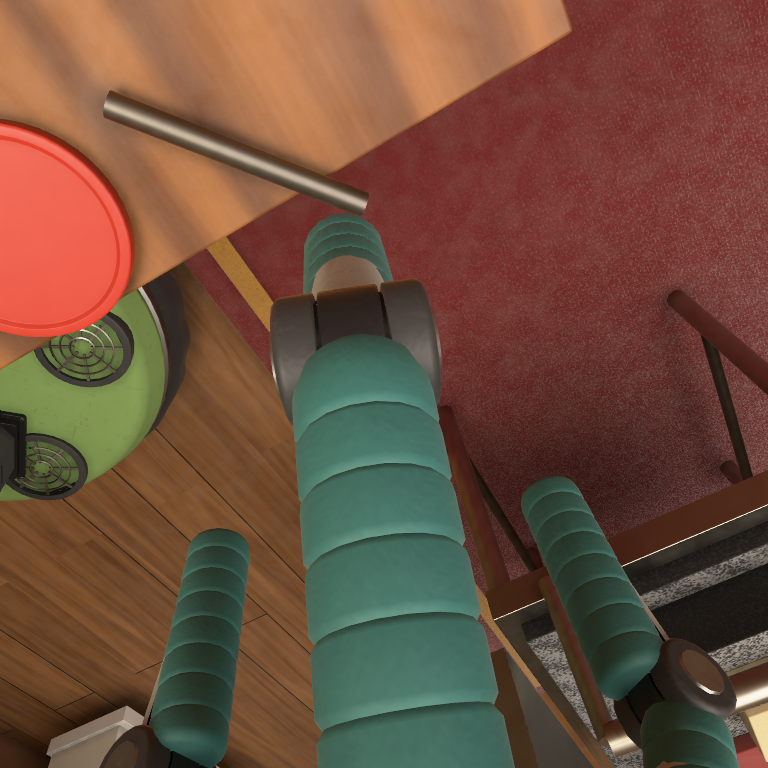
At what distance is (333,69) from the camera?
0.932 ft

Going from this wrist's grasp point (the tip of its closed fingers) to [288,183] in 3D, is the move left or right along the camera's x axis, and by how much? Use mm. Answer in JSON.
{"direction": "left", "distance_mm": 43}

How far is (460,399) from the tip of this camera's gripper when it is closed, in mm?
1194

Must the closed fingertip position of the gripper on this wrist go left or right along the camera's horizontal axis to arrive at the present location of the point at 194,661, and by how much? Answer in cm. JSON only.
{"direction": "left", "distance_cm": 3.3}

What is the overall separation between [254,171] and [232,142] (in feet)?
0.050

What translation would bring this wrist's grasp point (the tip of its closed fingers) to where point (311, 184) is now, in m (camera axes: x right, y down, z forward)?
(-0.032, -0.110, 0.167)

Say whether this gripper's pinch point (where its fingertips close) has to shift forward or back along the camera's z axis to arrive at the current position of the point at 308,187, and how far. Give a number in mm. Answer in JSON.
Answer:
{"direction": "forward", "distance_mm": 167}

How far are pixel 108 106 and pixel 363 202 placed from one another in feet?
0.382

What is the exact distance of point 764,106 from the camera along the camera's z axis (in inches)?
41.67

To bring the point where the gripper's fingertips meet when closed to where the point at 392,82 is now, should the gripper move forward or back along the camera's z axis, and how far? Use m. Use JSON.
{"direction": "forward", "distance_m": 0.158}

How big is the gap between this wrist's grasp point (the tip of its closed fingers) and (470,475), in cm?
102.6

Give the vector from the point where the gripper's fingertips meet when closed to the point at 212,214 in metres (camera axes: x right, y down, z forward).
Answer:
(-0.082, -0.100, 0.181)

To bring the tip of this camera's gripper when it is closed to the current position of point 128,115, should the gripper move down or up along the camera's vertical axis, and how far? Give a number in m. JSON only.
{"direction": "up", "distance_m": 0.132}

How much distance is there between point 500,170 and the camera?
1071 mm

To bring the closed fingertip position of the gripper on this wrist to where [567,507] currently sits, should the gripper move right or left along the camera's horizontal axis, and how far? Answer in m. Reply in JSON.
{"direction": "right", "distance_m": 0.041}

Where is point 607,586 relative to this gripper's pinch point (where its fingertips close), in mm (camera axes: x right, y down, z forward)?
(43, 21, -11)

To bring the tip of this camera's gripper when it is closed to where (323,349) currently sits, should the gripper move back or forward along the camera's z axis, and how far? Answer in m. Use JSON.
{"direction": "back", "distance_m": 0.072}

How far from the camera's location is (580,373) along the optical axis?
51.60 inches

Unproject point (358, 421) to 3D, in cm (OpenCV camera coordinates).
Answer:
(-0.2, 0.3, 5.4)
